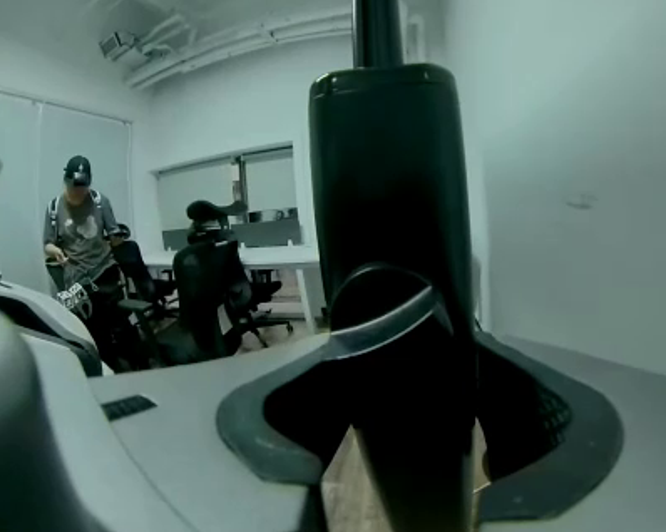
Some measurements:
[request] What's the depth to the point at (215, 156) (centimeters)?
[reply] I'd estimate 273.1 cm.
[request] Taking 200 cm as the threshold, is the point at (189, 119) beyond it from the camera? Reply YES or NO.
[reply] YES
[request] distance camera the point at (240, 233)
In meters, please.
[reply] 2.817 m or so.
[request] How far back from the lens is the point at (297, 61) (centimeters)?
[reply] Maybe 212.8 cm.
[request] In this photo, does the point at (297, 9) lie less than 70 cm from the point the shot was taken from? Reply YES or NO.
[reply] NO
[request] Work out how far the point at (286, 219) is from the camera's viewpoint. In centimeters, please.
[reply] Somewhere near 259.3 cm.
